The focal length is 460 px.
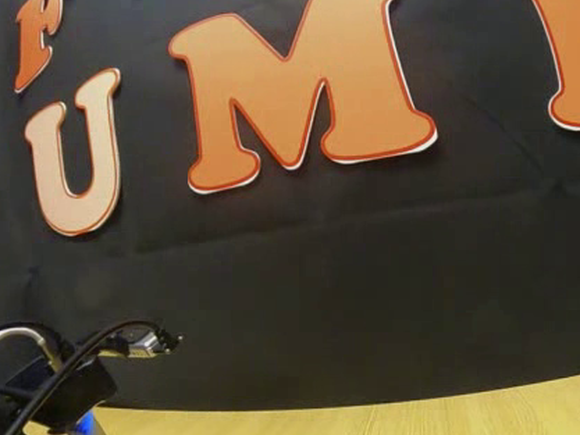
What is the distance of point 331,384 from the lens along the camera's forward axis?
0.615 m

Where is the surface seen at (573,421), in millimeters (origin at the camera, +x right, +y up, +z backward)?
(306, -244, -363)

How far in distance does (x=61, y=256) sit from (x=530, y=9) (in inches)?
37.26

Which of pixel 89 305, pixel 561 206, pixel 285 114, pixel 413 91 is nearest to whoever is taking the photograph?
pixel 561 206

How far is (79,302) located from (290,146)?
0.539 metres

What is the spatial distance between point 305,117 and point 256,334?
367mm

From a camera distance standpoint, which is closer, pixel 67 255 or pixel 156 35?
pixel 156 35

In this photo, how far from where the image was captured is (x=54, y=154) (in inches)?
32.54

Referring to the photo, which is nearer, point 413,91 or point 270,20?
point 413,91

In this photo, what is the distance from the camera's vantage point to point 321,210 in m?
0.606

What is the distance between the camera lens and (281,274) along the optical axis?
0.633 metres

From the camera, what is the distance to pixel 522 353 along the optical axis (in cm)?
51.9

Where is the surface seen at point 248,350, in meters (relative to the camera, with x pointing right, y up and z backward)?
(-0.067, -0.232, -0.660)

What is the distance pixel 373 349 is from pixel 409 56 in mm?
462

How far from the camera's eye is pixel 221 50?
0.649 meters

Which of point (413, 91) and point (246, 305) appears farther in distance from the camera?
point (246, 305)

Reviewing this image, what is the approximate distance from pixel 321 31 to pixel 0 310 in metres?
0.947

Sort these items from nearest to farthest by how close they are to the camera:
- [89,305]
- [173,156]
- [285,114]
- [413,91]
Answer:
1. [413,91]
2. [285,114]
3. [173,156]
4. [89,305]

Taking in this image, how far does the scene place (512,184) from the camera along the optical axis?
1.690ft

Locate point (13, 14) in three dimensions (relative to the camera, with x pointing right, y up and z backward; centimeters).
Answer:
(-76.8, 66.0, -93.0)

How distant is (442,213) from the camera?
0.549 metres

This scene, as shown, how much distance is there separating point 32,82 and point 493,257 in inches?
40.11

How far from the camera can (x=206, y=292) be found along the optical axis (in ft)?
2.237
